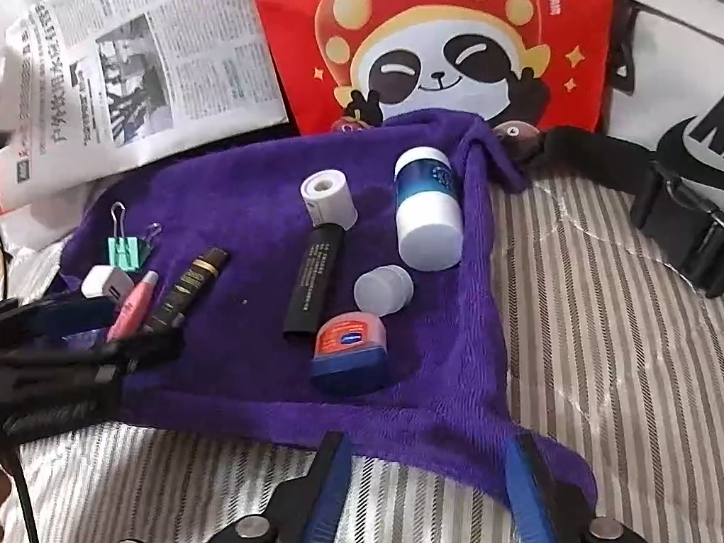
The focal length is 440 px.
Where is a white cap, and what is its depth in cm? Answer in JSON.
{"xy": [382, 290], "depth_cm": 20.6}
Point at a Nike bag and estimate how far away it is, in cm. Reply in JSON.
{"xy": [717, 12], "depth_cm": 15.0}
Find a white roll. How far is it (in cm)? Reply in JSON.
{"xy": [327, 198], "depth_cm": 24.2}
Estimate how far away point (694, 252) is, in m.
0.208
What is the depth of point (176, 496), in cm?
18.5
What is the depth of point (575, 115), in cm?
26.3
